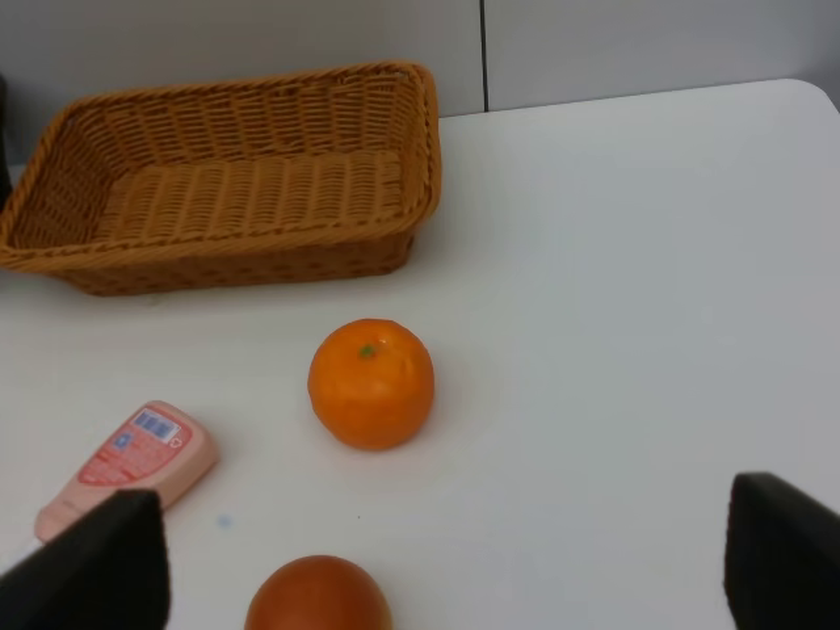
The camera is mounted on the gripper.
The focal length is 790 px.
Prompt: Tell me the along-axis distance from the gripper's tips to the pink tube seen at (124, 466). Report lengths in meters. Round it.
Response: 0.26

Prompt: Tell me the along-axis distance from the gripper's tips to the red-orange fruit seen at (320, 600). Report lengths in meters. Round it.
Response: 0.16

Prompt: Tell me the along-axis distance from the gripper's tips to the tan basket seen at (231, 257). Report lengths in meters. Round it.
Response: 0.39

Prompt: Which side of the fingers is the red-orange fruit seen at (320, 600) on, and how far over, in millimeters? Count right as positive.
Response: -44

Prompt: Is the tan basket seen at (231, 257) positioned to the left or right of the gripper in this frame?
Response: left

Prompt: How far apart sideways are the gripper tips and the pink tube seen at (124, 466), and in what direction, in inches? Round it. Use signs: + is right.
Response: -6

